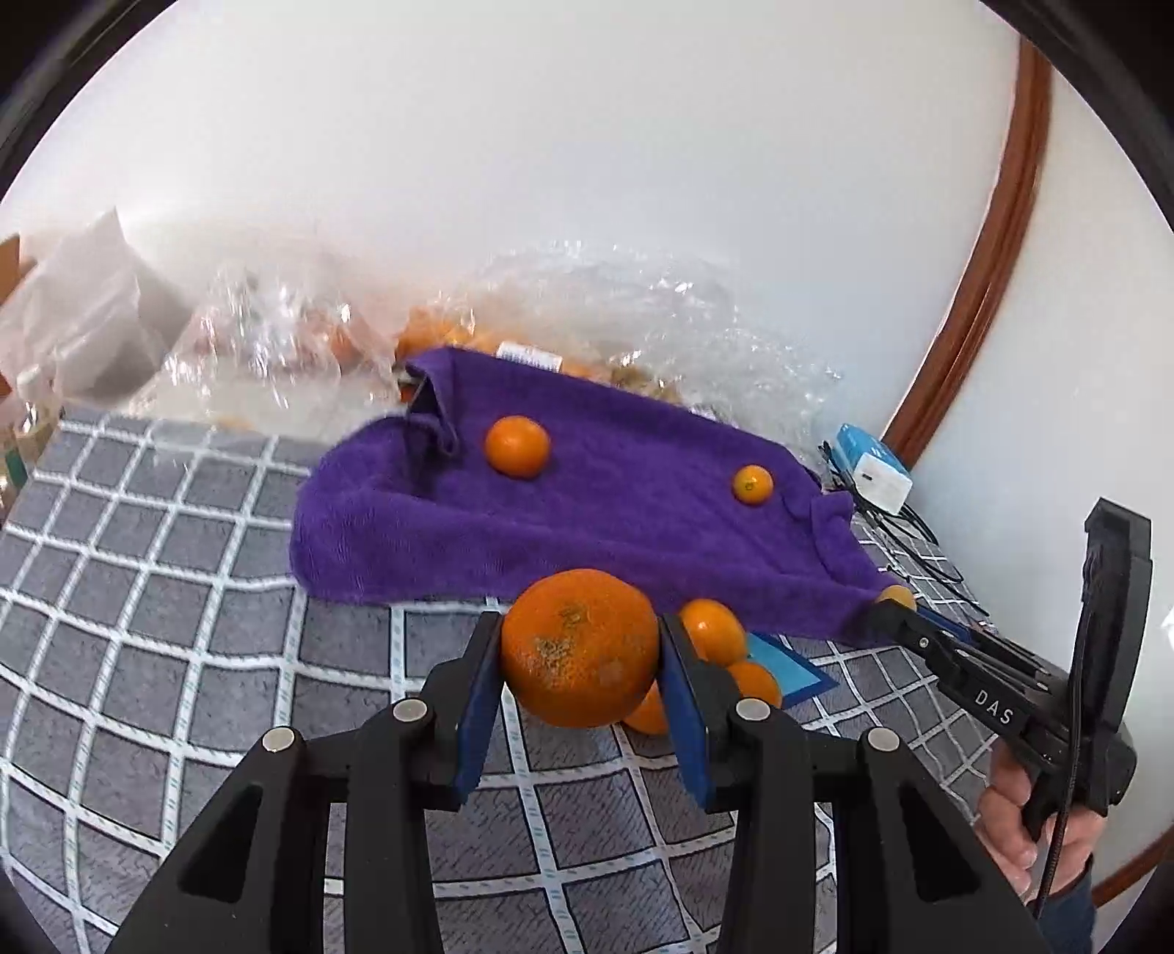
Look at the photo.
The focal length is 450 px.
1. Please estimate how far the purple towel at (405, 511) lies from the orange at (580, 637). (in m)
Around 0.102 metres.
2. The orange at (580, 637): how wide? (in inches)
roughly 1.5 inches
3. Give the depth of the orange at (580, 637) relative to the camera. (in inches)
The camera is 3.9 inches from the orange at (580, 637).
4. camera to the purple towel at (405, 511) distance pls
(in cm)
Maybe 16.9 centimetres.
